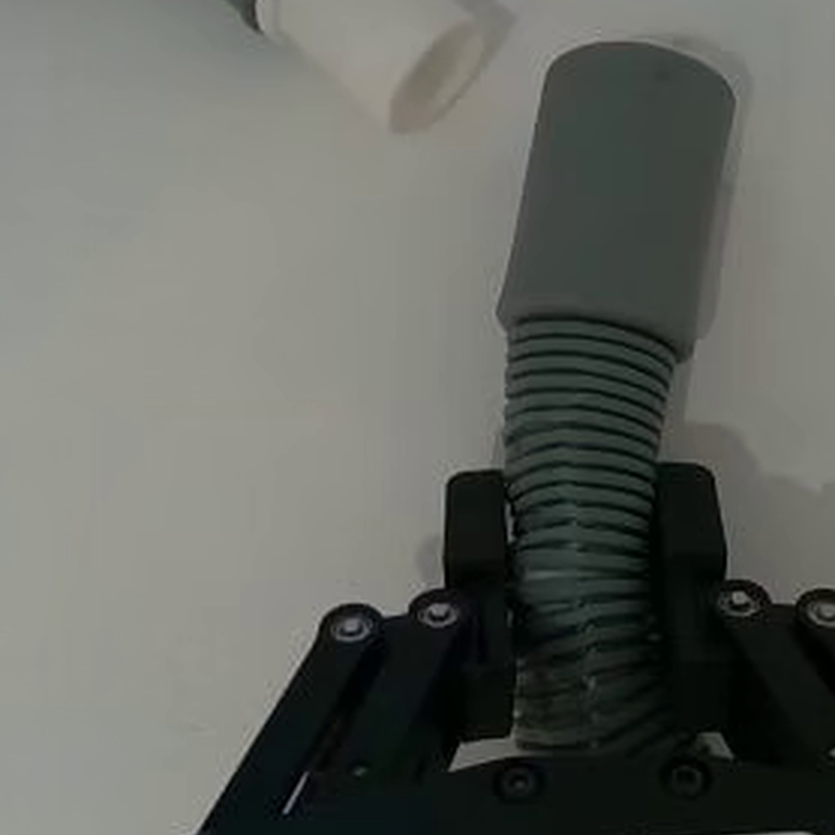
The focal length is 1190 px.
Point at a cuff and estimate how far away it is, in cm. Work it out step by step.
Position in the image: (617, 178)
Opposite edges: (598, 320), (653, 43)
Apparent size = √((653 - 598)² + (320 - 43)²) = 282 px
Real size ≈ 4.2 cm
Depth = focal length × real size / apparent size = 1190 × 4.2 / 282 = 17.7 cm
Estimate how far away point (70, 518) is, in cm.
18.5
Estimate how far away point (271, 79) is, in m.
0.19
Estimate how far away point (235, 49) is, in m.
0.19
